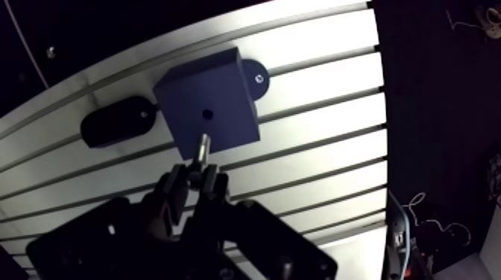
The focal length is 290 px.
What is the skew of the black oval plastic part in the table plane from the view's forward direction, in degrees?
79 degrees

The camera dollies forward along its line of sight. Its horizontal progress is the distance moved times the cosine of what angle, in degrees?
61 degrees

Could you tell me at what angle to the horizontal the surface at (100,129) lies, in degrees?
8 degrees

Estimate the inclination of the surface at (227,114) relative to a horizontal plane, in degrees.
0 degrees

